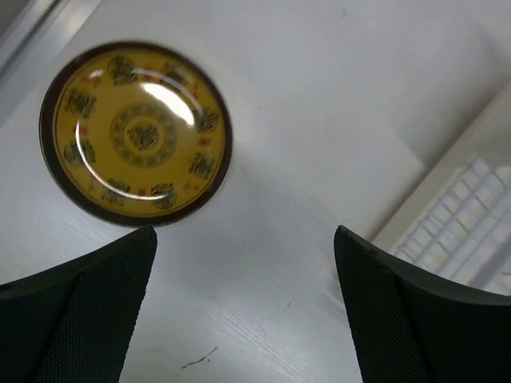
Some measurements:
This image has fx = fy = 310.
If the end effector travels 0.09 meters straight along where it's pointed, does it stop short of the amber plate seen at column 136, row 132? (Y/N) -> Y
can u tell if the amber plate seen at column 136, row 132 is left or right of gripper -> left
